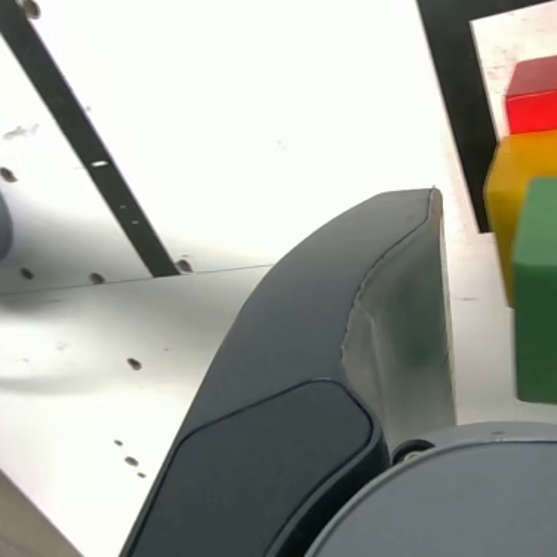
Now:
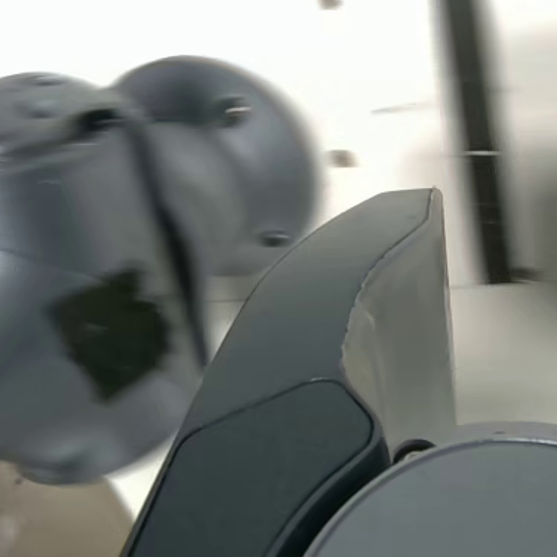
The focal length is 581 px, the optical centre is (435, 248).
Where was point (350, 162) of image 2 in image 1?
[16, 177]
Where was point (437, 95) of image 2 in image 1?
[48, 116]
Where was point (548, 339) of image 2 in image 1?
[230, 324]
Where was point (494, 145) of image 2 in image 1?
[107, 156]
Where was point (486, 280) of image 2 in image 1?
[158, 273]
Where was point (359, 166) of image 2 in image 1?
[23, 180]
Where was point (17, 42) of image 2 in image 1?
out of view
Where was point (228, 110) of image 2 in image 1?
out of view
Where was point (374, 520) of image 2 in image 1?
on the gripper
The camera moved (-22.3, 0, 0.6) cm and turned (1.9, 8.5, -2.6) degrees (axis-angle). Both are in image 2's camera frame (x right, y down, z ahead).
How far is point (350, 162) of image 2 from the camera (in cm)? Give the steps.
Match in image 1: (16, 177)
Lens distortion: too large to triangulate
Depth ≈ 26.2 cm
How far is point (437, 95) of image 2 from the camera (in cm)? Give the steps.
Match in image 1: (48, 116)
Lens distortion: too large to triangulate
Depth ≈ 24.1 cm
